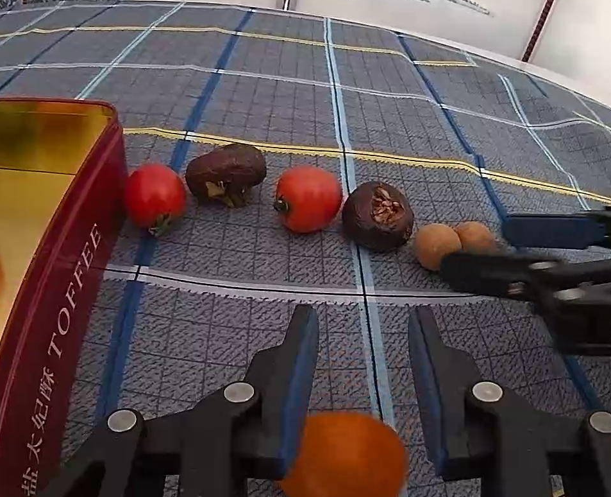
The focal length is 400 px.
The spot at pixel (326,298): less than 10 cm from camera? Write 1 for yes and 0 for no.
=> 0
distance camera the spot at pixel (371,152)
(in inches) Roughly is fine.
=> Approximately 10 in.
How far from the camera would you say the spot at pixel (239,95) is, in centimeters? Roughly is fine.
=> Approximately 29 cm.
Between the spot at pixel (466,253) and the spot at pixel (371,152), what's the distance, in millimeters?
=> Approximately 125 mm.
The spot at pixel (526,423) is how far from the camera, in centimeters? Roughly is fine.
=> Approximately 6 cm.
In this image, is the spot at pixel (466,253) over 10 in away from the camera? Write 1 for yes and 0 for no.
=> 0
